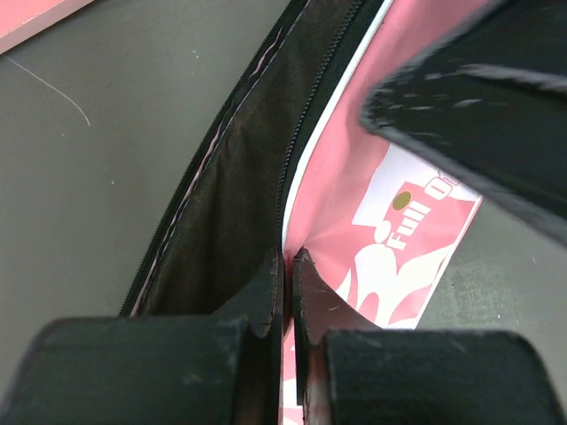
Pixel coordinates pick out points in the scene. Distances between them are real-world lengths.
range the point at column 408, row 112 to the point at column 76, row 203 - 31.7 cm.
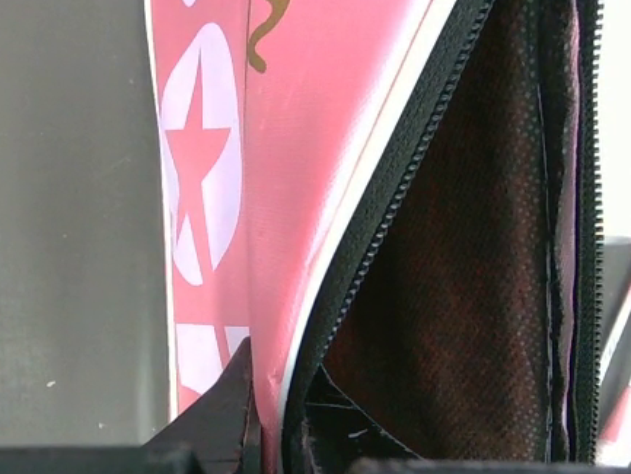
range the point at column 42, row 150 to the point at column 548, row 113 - 25.9 cm.
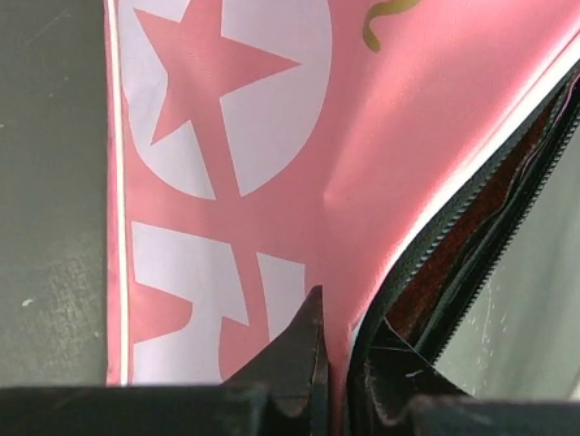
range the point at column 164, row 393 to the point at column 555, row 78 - 8.7 cm.
